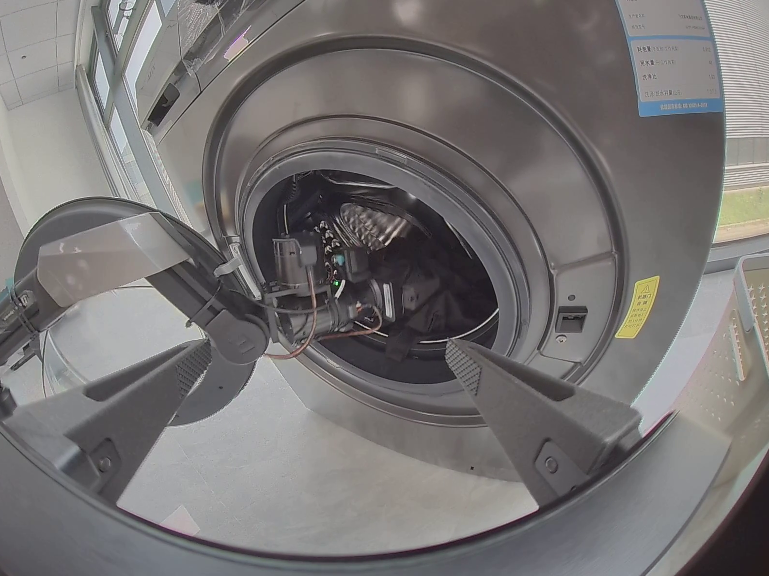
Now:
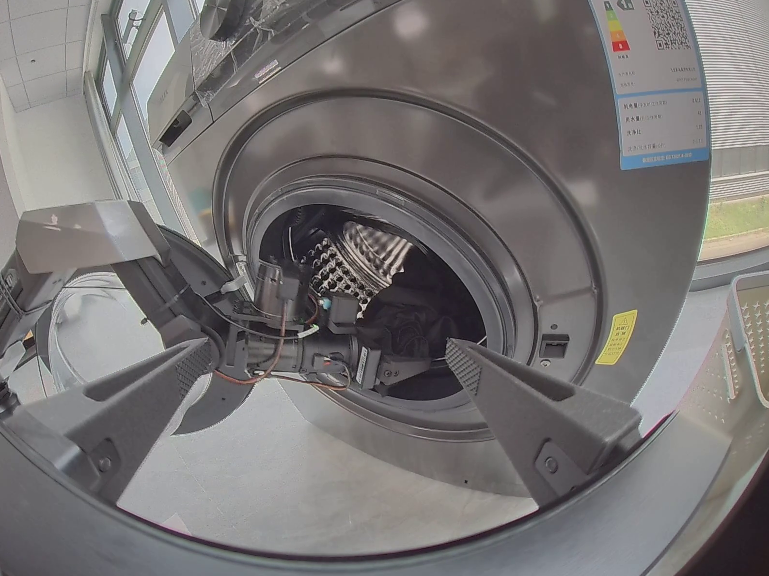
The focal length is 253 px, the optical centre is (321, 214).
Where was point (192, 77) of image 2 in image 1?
[179, 47]
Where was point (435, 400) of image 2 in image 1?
[439, 383]
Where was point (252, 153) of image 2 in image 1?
[242, 122]
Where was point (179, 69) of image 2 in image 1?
[166, 43]
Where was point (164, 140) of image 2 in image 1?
[153, 119]
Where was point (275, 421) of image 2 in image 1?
[276, 409]
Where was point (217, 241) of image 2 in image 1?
[209, 222]
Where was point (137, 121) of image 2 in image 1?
[130, 112]
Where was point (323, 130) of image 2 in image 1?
[317, 88]
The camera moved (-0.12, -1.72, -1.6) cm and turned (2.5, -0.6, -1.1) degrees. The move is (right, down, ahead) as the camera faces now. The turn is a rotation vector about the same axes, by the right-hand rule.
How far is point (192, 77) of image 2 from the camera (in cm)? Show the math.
Match in image 1: (179, 47)
Lens distortion: too large to triangulate
Depth ≈ 23.2 cm
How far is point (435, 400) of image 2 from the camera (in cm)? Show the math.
Match in image 1: (439, 383)
Lens distortion: too large to triangulate
Depth ≈ 24.1 cm
